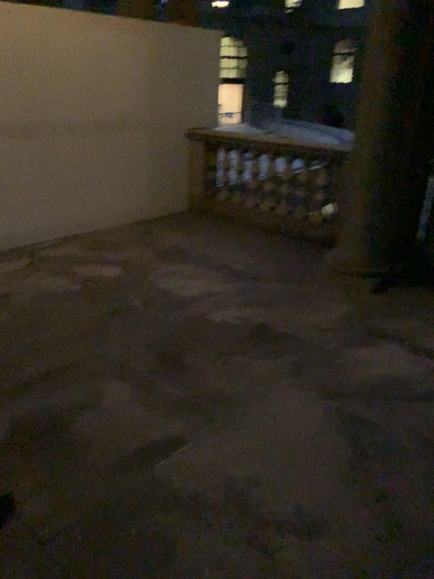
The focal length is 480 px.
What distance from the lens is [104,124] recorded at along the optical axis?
16.1 ft

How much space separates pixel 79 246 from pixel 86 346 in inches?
79.3

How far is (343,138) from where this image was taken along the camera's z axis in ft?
12.5

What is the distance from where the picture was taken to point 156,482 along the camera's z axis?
201cm

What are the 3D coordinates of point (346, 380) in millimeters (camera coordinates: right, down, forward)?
(747, 557, 2758)

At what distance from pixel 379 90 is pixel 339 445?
8.66 feet

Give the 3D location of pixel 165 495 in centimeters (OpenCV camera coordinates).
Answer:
(-21, 86, 194)

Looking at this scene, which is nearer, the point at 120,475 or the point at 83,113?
the point at 120,475

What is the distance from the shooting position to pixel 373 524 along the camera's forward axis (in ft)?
6.02

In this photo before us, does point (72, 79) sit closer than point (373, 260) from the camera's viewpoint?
No

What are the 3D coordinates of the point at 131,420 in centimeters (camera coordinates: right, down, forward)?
(-42, 68, 236)

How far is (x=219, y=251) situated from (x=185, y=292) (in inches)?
39.1

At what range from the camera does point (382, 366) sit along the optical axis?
2889 mm

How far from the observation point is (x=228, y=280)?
4035mm

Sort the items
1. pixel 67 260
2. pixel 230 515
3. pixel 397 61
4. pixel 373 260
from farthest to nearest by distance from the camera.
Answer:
1. pixel 67 260
2. pixel 373 260
3. pixel 397 61
4. pixel 230 515

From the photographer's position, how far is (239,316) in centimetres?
345

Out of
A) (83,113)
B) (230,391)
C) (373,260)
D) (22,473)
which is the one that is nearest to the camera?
(22,473)

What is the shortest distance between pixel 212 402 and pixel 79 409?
0.68m

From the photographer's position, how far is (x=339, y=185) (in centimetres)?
393

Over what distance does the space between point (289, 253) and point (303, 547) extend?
10.4 ft

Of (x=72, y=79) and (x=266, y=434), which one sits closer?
(x=266, y=434)

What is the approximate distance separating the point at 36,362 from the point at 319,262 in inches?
104

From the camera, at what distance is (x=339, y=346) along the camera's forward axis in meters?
3.12
